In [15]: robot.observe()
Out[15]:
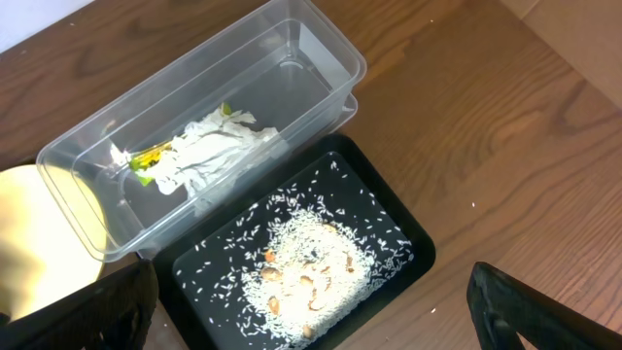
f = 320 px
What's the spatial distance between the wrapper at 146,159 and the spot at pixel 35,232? roughly 0.162 m
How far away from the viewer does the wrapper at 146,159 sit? roughly 0.369 m
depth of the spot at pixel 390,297 roughly 0.364 m
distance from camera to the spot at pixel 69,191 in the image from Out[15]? roughly 0.301 m
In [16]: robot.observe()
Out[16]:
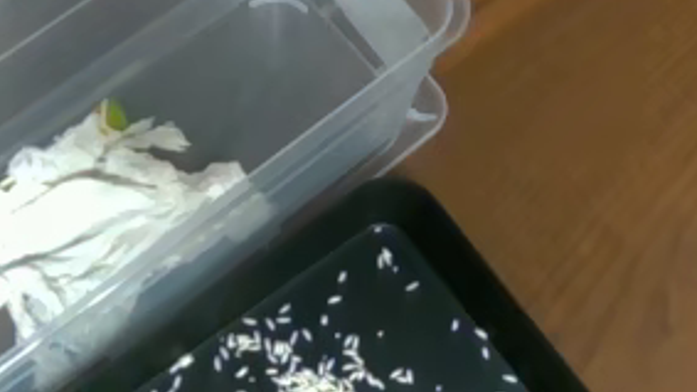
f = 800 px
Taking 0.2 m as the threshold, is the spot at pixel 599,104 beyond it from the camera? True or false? true
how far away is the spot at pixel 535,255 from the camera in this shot roughly 0.415 m
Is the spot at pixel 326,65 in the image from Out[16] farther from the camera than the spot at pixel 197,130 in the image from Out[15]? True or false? true
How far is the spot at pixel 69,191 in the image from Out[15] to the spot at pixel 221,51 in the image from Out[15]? roughly 0.209 m
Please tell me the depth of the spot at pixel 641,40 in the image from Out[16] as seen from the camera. roughly 0.463 m
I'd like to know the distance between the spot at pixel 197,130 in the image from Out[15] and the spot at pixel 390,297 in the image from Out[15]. roughly 0.299 m
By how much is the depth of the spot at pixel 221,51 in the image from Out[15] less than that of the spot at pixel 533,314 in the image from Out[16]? 0.053 m
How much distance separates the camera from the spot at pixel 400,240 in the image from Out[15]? roughly 0.386 m
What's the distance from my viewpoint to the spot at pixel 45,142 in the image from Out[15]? roughly 0.407 m
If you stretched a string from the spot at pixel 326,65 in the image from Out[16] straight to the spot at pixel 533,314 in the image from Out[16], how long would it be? roughly 0.171 m
